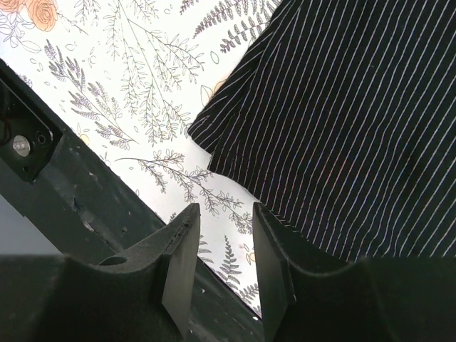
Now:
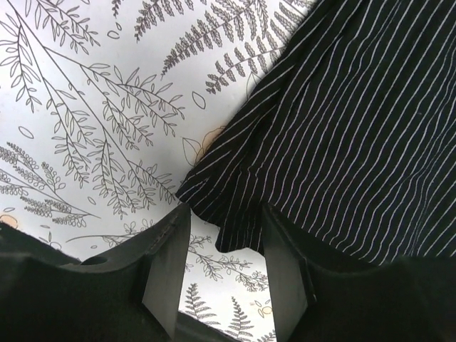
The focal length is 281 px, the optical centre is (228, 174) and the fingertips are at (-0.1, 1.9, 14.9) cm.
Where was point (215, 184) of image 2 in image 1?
[213, 120]
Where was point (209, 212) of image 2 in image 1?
[207, 143]
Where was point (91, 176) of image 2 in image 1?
[139, 110]
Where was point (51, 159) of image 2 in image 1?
[117, 95]
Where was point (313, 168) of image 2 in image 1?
[290, 114]
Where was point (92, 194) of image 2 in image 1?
[137, 124]
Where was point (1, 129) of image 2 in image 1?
[94, 71]
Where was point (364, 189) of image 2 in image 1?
[335, 138]
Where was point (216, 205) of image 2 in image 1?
[214, 138]
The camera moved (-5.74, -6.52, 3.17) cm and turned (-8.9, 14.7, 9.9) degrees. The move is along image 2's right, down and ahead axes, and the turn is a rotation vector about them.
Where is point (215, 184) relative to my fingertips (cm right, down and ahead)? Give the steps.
In image 1: (213, 120)
Lens distortion: small
With the camera's turn undone = (213, 120) rotated by (8.9, -14.7, -9.9) degrees = (122, 79)
Parallax in y = 79 - 184 = -105 px
Pixels from centre = 79 - 174 = -95 px
Depth = (focal length * move down - pixels from centre * move ahead) / parallax = (281 * (-6.52) - (-95) * 3.17) / (-105) = (-1832.12 - (-301.15)) / (-105) = -1530.97 / (-105) = 14.6 cm
Right of the camera = (x - centre x) * depth / focal length = (215 - 228) * 14.6 / 281 = -0.7 cm
Down from the camera = (y - centre y) * depth / focal length = (184 - 174) * 14.6 / 281 = 0.5 cm
From the fingertips = (right, down, depth) - fingertips = (-0.7, 0.5, 14.6) - (-0.1, 1.9, 14.9) = (-0.6, -1.4, -0.3) cm
If I closed now, would that point be between the fingertips? maybe
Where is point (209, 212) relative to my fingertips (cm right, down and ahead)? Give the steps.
In image 1: (207, 143)
Lens distortion: small
With the camera's turn undone = (207, 143) rotated by (8.9, -14.7, -9.9) degrees = (120, 106)
Parallax in y = 106 - 212 = -106 px
Pixels from centre = 106 - 174 = -68 px
Depth = (focal length * move down - pixels from centre * move ahead) / parallax = (281 * (-6.52) - (-68) * 3.17) / (-106) = (-1832.12 - (-215.56)) / (-106) = -1616.56 / (-106) = 15.3 cm
Right of the camera = (x - centre x) * depth / focal length = (209 - 228) * 15.3 / 281 = -1.0 cm
Down from the camera = (y - centre y) * depth / focal length = (212 - 174) * 15.3 / 281 = 2.1 cm
From the fingertips = (right, down, depth) - fingertips = (-1.0, 2.1, 15.3) - (-0.1, 1.9, 14.9) = (-0.9, 0.2, 0.4) cm
If I closed now, would that point be between the fingertips? yes
